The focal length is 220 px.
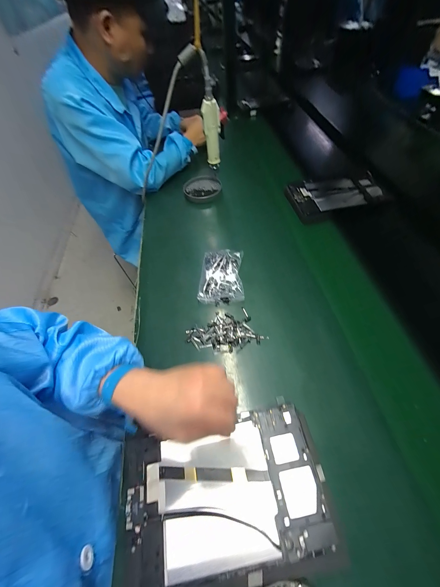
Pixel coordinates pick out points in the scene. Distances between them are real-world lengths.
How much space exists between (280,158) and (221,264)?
0.988 meters

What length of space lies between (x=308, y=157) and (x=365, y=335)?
0.959 meters

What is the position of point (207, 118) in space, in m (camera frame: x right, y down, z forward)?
(-0.032, -0.436, 0.556)

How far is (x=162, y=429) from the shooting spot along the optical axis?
249mm

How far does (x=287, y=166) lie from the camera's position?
3.942 feet

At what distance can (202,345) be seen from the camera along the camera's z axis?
0.417 meters

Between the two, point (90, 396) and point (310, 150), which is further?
point (310, 150)

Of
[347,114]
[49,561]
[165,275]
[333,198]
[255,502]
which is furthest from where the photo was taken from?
[347,114]

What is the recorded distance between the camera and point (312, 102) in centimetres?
116.4

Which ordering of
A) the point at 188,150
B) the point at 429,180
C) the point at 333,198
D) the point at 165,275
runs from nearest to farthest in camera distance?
1. the point at 165,275
2. the point at 333,198
3. the point at 188,150
4. the point at 429,180

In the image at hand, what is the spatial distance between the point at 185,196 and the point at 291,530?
733mm

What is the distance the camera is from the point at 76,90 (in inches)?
21.95

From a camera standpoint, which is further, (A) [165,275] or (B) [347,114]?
(B) [347,114]

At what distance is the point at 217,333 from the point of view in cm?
42.3

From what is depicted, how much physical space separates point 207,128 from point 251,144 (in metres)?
0.629

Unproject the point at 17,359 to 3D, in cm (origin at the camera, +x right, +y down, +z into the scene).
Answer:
(-22.2, 7.3, 24.5)

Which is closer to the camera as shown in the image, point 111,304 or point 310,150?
point 310,150

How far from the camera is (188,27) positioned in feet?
2.133

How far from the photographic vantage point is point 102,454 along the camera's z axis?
29.8 cm

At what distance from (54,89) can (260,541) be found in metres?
1.023

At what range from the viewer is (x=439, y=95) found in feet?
2.640

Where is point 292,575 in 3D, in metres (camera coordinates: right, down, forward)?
(0.078, 0.303, 0.240)

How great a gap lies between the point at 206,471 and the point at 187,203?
2.104ft
